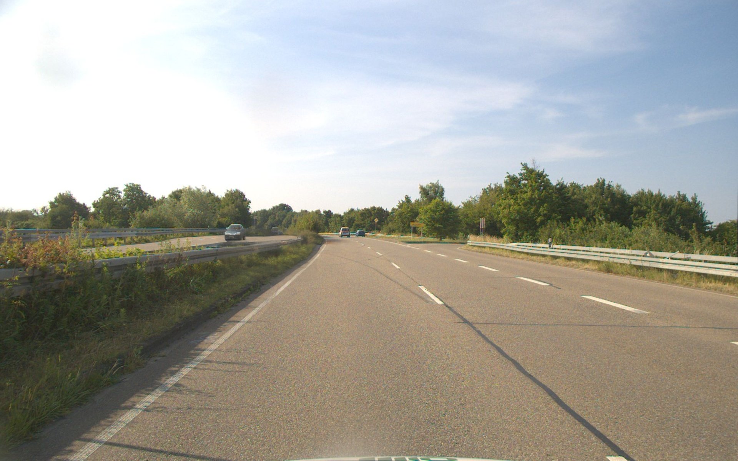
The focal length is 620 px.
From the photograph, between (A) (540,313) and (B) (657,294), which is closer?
(A) (540,313)

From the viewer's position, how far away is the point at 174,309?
9804 millimetres

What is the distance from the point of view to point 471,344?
8232mm

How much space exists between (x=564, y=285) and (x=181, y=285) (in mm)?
10478

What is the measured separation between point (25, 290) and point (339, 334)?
406cm

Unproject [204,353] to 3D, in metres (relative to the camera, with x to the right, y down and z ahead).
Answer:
(-2.11, 1.49, 7.66)

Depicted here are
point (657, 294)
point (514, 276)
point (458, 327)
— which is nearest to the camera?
point (458, 327)

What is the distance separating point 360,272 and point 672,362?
48.3 ft

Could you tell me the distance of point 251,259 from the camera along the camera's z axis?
25936mm

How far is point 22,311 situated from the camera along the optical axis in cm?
674

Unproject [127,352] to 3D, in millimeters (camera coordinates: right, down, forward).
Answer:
(-2708, 1309, 6793)

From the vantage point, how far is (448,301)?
13128mm

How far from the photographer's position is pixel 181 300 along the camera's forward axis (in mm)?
11162

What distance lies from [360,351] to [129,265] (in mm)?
4298

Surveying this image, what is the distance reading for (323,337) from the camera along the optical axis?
873cm

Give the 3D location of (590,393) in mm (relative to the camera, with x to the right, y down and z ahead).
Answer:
(2026, 1503, 5844)

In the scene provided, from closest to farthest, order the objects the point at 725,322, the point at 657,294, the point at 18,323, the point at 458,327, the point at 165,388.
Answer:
1. the point at 165,388
2. the point at 18,323
3. the point at 458,327
4. the point at 725,322
5. the point at 657,294

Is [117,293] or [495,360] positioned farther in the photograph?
[117,293]

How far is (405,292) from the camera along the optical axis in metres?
15.1

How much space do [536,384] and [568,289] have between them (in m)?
10.5

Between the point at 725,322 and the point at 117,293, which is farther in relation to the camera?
the point at 725,322

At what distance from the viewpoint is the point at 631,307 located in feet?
40.5

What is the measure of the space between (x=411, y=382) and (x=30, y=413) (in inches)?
133
